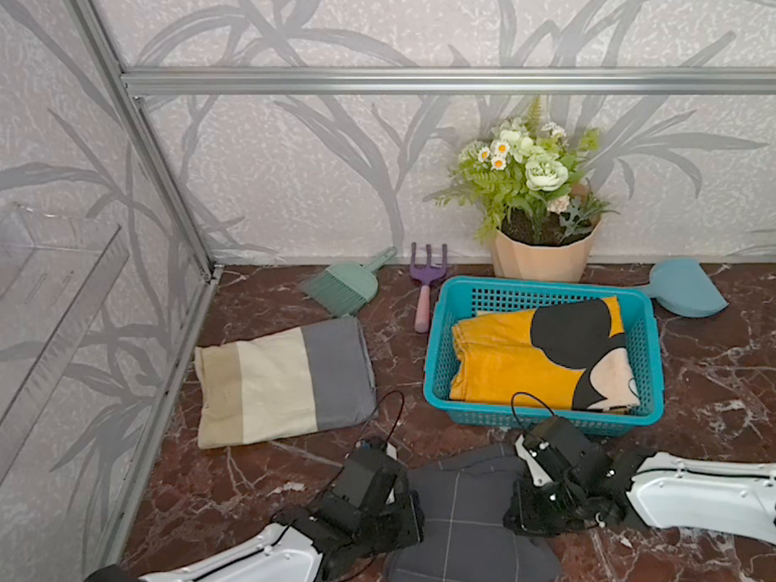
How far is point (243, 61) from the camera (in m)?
0.957
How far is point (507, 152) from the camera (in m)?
0.883
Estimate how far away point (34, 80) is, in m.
0.805
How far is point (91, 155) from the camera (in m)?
0.923
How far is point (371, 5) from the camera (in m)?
0.900
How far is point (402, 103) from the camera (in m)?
1.017
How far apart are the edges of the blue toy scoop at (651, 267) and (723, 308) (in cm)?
15.4
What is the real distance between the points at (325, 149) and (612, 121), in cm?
49.3
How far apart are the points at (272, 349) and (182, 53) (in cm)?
48.1
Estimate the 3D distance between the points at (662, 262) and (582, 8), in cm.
51.3
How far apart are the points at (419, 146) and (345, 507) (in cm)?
64.1
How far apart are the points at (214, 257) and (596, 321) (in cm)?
76.8
